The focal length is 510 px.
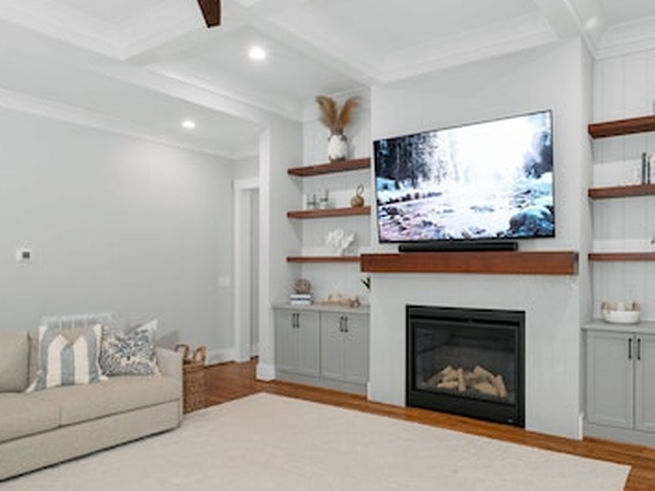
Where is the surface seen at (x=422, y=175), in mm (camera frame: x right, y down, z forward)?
(795, -566, 4153)

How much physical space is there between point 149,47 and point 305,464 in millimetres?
3066

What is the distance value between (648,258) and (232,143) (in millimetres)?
4883

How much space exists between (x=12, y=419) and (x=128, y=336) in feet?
3.58

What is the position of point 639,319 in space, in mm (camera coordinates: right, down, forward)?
(2290, 543, 3464)

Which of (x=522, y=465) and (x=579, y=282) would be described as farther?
(x=579, y=282)

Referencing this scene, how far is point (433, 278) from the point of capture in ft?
13.7

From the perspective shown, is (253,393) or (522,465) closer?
(522,465)

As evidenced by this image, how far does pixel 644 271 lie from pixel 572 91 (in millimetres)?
1412

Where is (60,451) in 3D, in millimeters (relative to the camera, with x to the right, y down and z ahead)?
(-1563, 1237, 3182)

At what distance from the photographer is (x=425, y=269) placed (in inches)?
159

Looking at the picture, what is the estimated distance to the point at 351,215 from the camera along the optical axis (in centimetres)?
535

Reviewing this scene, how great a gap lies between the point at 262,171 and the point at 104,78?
5.59ft

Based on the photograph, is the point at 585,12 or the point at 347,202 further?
the point at 347,202

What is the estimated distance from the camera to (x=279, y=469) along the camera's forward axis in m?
3.04

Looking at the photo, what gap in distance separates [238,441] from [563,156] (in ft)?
9.98

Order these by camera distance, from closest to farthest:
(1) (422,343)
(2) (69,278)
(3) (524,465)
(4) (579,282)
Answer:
(3) (524,465) → (4) (579,282) → (1) (422,343) → (2) (69,278)

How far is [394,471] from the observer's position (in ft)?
9.57

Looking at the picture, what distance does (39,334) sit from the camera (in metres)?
3.74

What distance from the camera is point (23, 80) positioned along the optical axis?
4.61 meters

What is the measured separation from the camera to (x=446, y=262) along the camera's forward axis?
3.92m

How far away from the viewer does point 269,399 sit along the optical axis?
4618mm

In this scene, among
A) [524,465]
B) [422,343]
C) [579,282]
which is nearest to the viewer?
[524,465]
